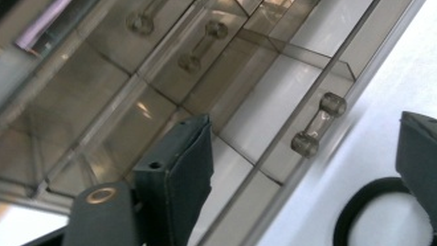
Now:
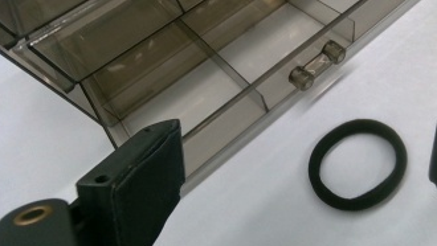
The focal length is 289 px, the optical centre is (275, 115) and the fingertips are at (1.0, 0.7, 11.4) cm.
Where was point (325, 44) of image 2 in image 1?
[321, 99]
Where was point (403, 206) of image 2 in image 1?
out of view
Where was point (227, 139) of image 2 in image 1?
[246, 228]
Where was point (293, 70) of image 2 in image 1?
[294, 138]
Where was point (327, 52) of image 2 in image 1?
[326, 107]
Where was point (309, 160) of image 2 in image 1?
[334, 236]
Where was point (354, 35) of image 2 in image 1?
[353, 74]
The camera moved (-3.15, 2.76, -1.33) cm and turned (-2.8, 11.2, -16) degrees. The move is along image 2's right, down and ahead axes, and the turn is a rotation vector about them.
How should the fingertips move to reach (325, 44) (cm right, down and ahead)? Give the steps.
Match in image 1: (321, 99)
Lens distortion: small
Corrected for the turn = (321, 99) rotated by (2.8, -11.2, 16) degrees = (269, 91)
Shift in x = 269 − 325 = -56 px
Pixels from centre = 269 − 275 = -6 px
Depth = (focal length × move right − pixels from centre × move ahead) / shift = (289 × (-3.15) − (-6) × (-1.33)) / (-56) = (-910.35 − 7.98) / (-56) = -918.33 / (-56) = 16.4 cm
Right of the camera = (x − centre x) × depth / focal length = (325 − 275) × 16.4 / 289 = 2.8 cm
Down from the camera = (y − centre y) × depth / focal length = (44 − 115) × 16.4 / 289 = -4.0 cm
Offset = (right, down, depth) − fingertips = (2.8, -4.0, 16.4) − (1.0, 0.7, 11.4) = (1.8, -4.7, 5.0) cm
Between the fingers? no
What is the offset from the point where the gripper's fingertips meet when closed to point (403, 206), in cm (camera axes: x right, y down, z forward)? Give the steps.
Match in image 1: out of view, so can't triangulate
Depth by eye ≈ 12.8 cm
Right of the camera = (x − centre x) × depth / focal length = (403 − 275) × 12.8 / 289 = 5.7 cm
Down from the camera = (y − centre y) × depth / focal length = (206 − 115) × 12.8 / 289 = 4.0 cm
Offset = (right, down, depth) − fingertips = (5.7, 4.0, 12.8) − (1.0, 0.7, 11.4) = (4.7, 3.3, 1.4) cm
Between the fingers? no
